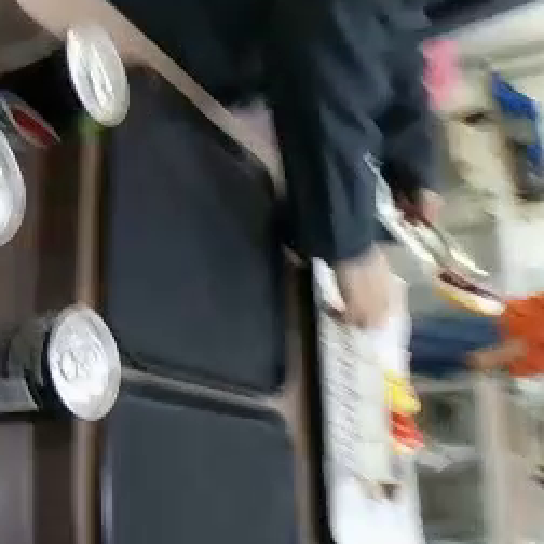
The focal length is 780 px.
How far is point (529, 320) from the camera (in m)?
2.747
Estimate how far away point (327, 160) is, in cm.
75.2
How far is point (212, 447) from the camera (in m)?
0.694
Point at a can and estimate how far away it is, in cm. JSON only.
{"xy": [52, 361], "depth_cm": 34.2}
